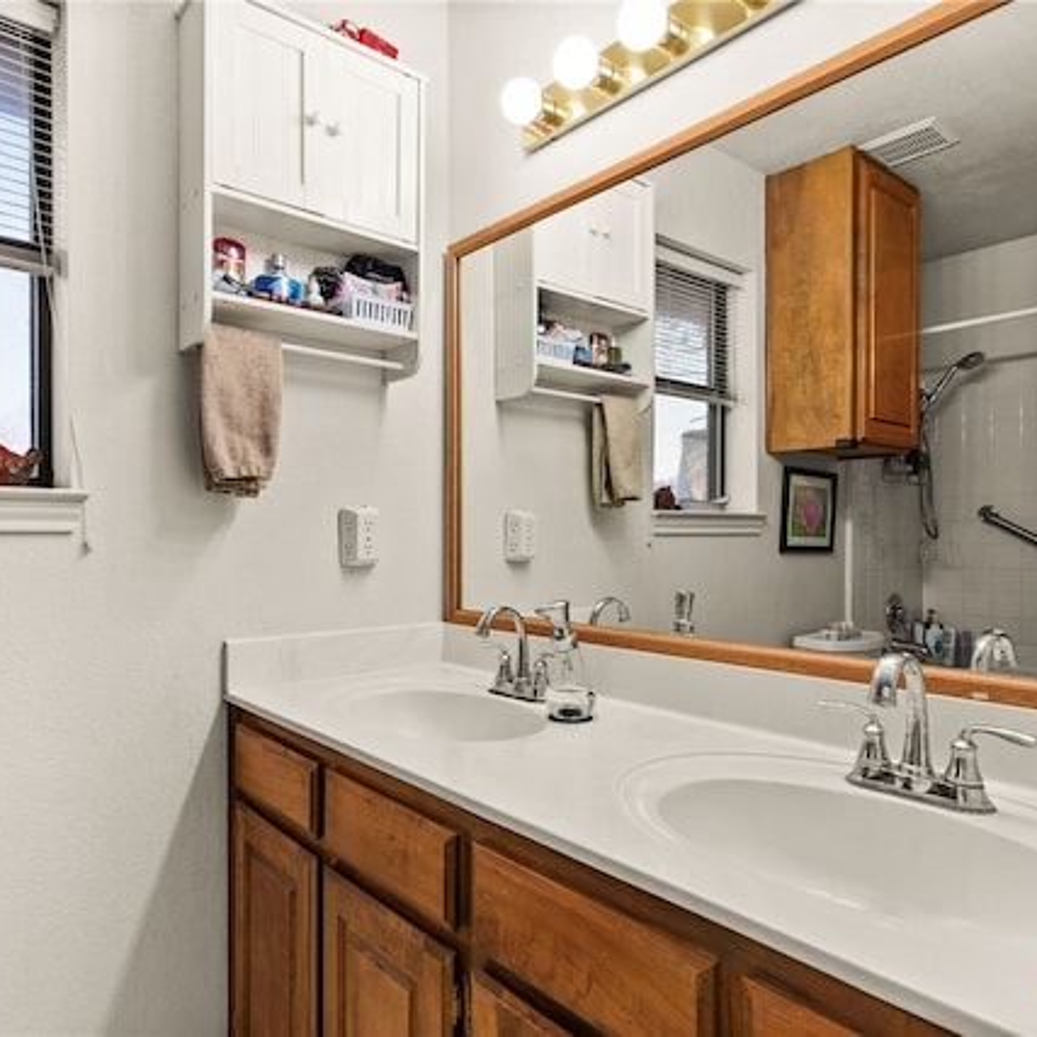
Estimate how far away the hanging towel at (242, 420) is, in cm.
154.5
